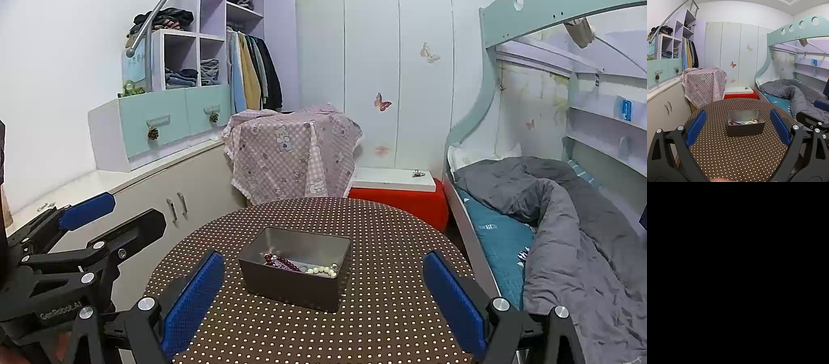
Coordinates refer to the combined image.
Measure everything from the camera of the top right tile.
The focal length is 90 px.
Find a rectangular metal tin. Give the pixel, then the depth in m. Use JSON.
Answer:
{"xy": [746, 129], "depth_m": 0.295}

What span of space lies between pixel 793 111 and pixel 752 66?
4.240ft

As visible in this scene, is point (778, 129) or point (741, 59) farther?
point (741, 59)

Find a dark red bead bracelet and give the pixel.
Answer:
[733, 123]

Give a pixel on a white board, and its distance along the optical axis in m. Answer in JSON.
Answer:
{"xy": [736, 90], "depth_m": 1.720}

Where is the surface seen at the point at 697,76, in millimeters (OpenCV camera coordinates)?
(-526, -183, 1034)

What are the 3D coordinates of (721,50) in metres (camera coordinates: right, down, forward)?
(-0.341, -0.825, 1.597)

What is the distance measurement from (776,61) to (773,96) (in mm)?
976

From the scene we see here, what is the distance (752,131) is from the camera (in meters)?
0.302

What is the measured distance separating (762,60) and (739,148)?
183.2 cm

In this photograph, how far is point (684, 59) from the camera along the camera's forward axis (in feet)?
3.465

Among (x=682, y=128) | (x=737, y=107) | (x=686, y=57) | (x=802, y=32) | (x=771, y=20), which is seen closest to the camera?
(x=682, y=128)

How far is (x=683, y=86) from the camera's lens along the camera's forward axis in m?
0.980

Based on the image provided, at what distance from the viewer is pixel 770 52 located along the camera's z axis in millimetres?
1701

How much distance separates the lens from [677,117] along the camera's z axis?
807 mm

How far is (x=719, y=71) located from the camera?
1392mm

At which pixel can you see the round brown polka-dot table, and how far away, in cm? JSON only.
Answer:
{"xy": [737, 154], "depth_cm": 23.1}

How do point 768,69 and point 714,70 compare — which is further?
point 768,69

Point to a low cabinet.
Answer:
[653, 109]

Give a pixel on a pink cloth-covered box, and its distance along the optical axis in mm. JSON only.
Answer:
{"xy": [704, 84], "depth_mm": 1068}

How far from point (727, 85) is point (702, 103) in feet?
2.770

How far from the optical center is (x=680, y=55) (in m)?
1.014

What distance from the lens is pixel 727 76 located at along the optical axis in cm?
180.7
